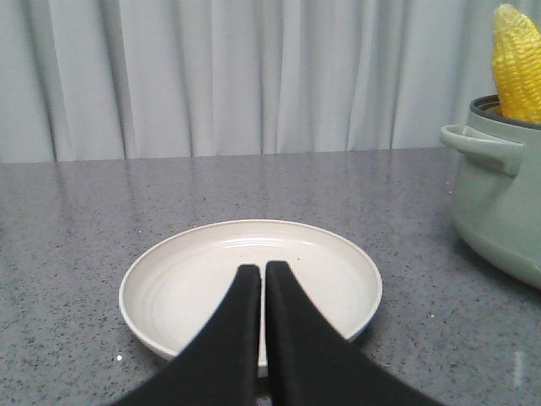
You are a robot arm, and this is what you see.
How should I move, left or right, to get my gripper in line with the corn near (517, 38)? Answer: Right
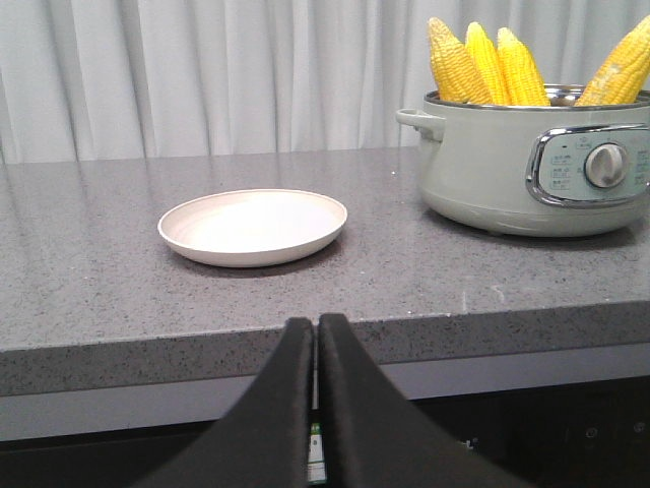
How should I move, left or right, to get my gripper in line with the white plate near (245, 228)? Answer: Left
